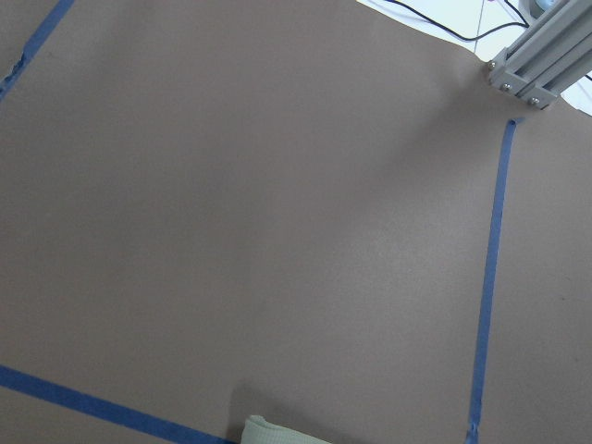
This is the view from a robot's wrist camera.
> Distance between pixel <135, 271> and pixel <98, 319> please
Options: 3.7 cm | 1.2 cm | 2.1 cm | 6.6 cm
3.7 cm
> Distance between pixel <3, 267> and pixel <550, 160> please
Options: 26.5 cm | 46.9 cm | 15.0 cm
46.9 cm
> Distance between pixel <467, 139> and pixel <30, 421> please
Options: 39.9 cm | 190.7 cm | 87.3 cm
39.9 cm
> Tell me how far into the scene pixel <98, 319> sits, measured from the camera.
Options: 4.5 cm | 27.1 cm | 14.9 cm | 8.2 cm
27.1 cm
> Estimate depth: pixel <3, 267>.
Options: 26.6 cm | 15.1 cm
26.6 cm
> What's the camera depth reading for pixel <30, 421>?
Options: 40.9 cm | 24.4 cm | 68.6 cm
24.4 cm
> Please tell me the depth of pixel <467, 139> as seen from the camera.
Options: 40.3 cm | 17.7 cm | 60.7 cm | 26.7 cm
40.3 cm
